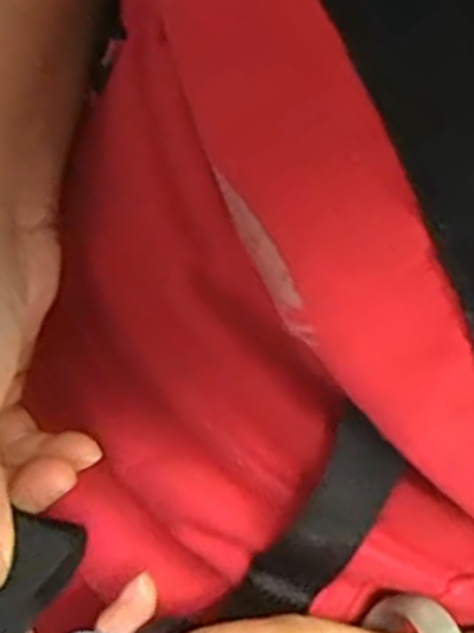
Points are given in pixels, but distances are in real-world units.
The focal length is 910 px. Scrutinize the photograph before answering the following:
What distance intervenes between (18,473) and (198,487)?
60 mm

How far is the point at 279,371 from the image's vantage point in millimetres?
269

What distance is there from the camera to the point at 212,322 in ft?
0.90

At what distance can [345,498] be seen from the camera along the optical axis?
26.3 centimetres

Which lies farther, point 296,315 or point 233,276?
point 233,276

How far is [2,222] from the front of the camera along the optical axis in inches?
10.55

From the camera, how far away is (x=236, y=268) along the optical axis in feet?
0.86

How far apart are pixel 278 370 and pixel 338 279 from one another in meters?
0.07

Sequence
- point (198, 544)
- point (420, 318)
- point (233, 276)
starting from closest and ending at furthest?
1. point (420, 318)
2. point (233, 276)
3. point (198, 544)

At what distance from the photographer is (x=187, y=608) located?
1.102 feet

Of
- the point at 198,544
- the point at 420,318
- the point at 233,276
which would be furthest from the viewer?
the point at 198,544

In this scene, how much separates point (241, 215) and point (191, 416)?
10.3cm

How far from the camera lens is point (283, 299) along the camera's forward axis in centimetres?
21.0

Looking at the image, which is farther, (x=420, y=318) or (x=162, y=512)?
(x=162, y=512)

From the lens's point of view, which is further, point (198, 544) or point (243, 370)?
point (198, 544)

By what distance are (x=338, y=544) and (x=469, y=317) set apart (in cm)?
10.3

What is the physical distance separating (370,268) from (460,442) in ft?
0.15

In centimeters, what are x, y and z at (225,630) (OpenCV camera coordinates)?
(-0.3, 9.1, 26.0)

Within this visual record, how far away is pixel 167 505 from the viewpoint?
0.31 meters

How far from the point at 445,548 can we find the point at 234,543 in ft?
0.23

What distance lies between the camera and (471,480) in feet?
0.70

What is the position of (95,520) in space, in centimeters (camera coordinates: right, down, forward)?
(-5.4, 7.7, 33.8)

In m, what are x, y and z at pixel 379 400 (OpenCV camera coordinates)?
(0.033, 0.020, 0.210)
